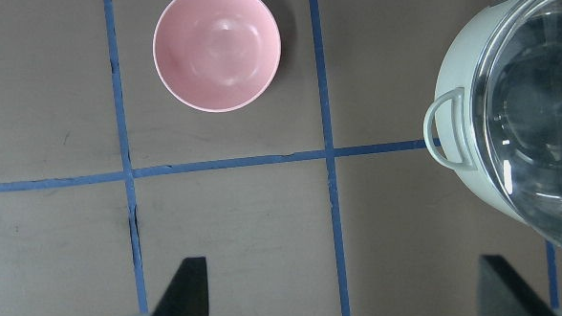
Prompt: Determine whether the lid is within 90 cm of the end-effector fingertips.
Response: Yep.

